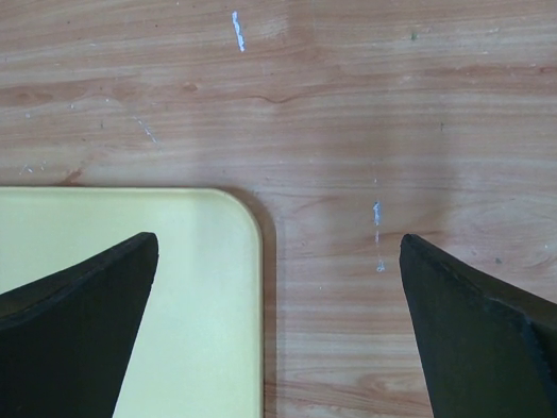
> Depth to the yellow rectangular tray seen at (181, 227), please. Report lengths in centimetres.
27.4 cm
> How much distance separates the camera from pixel (83, 246) in centimetres?
29.7 cm
> Could you estimate how far pixel (371, 406) is from the camera in centimetres?
25.1 cm
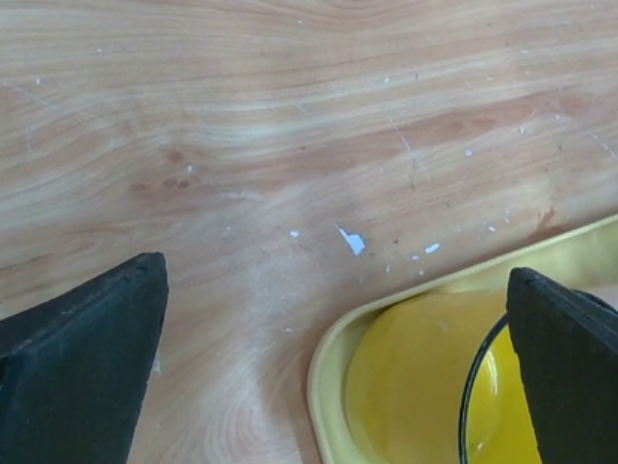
> Depth to pixel (485, 105), please. Report lengths in centimetres.
29.7 cm
> How much distance separates the camera from the bare worktop seen at (299, 108) in centimetres?
25.5 cm
> Could you estimate how far the yellow cup seen at (426, 421) is from the camera in centimetres?
18.5 cm
